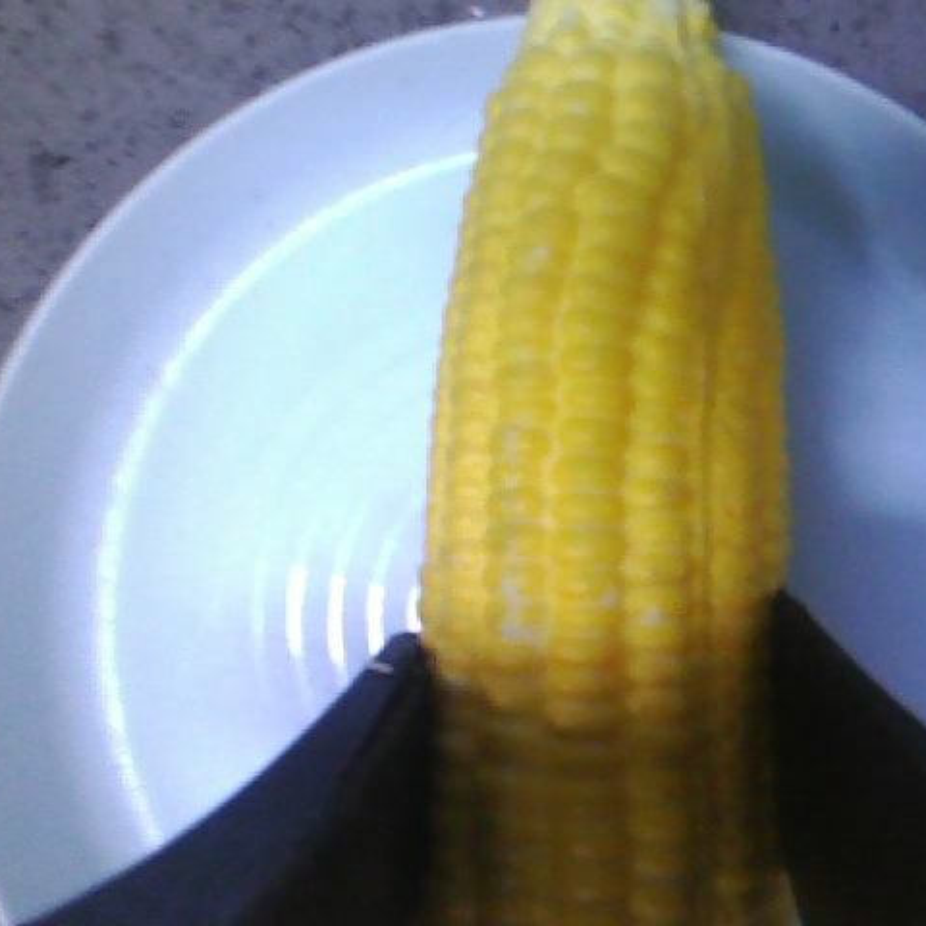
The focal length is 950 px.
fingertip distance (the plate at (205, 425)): 9 centimetres
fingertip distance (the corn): 3 centimetres
